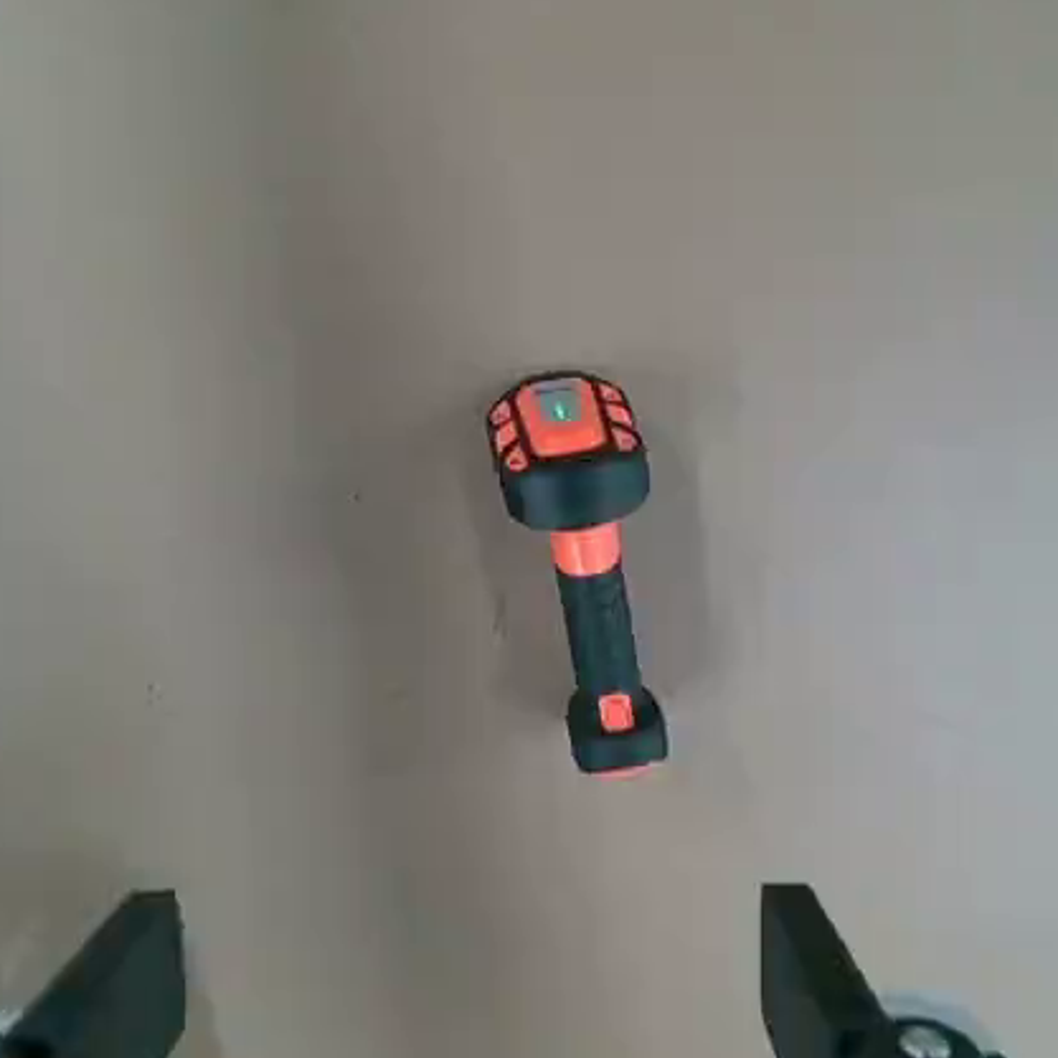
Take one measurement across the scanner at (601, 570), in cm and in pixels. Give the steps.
Actual size ≈ 19.8 cm
Opposite edges: (547, 374), (654, 763)
Size in pixels = √((654 − 547)² + (763 − 374)²) = 403 px
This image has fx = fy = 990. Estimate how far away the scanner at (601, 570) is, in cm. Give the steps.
Depth = focal length × actual size ÷ size in pixels = 990 × 19.8 ÷ 403 = 48.6 cm
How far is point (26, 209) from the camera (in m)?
0.49
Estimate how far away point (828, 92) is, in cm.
49.4
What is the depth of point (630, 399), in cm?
51.5
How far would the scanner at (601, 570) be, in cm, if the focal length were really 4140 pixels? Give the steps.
Depth = focal length × actual size ÷ size in pixels = 4140 × 19.8 ÷ 403 = 203.4 cm
